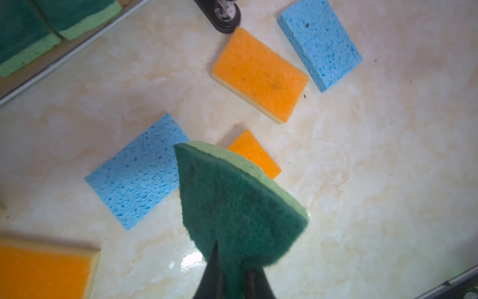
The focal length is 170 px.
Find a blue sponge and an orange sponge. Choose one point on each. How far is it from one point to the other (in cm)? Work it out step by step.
Blue sponge: pixel (137, 178), depth ≈ 19.9 cm
Orange sponge: pixel (251, 70), depth ≈ 21.6 cm
Gap in the image plane ≈ 18.8 cm
Depth gap = 21.6 - 19.9 = 1.7 cm
Distance = sqrt(gap in the image plane^2 + depth gap^2) = sqrt(18.8^2 + 1.7^2) = 18.9 cm
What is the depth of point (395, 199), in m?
0.263
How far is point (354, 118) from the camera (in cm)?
25.8
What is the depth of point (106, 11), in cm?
19.0
